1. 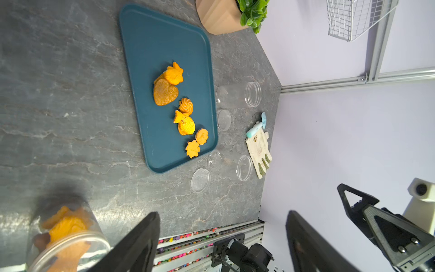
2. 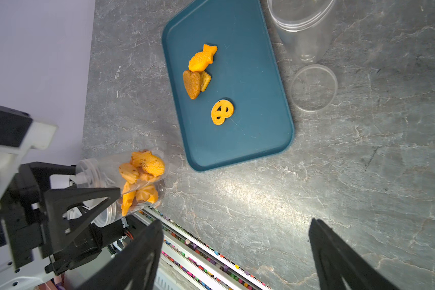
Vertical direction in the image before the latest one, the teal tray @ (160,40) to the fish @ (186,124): down.
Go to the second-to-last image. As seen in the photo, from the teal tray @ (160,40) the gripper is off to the right.
